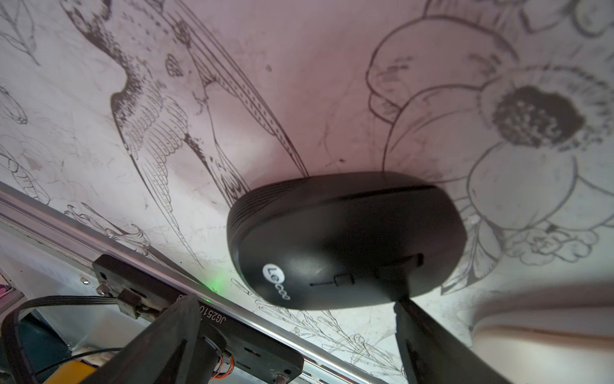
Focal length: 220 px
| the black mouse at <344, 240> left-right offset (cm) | right 1.7 |
